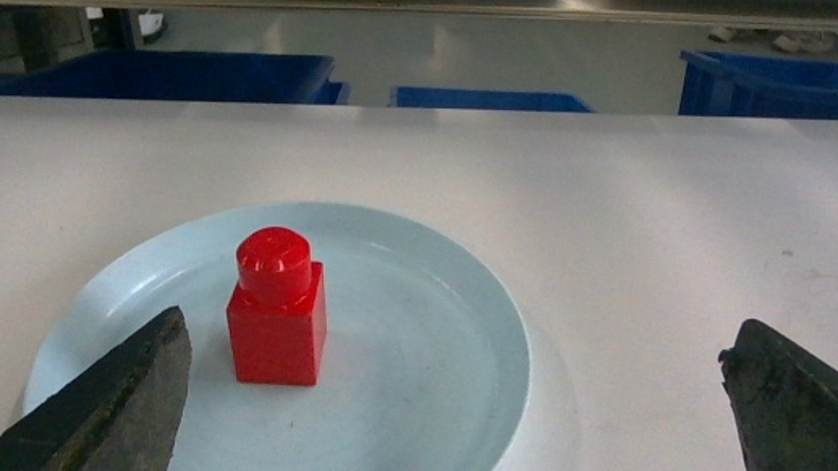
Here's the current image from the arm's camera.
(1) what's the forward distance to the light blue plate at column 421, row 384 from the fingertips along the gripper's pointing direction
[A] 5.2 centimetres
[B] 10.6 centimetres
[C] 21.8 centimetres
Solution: [B]
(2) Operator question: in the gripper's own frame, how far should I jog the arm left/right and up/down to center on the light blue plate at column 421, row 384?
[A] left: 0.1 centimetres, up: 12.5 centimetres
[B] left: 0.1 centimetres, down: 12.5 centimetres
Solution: [B]
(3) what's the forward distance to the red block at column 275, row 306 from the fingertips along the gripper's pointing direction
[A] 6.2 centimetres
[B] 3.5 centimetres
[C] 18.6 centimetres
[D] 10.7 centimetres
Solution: [D]
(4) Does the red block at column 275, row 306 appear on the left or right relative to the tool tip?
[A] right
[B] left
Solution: [B]
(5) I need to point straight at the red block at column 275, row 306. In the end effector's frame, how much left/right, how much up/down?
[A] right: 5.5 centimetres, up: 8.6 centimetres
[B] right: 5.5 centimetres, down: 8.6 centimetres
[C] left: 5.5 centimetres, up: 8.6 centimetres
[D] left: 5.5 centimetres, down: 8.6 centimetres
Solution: [D]
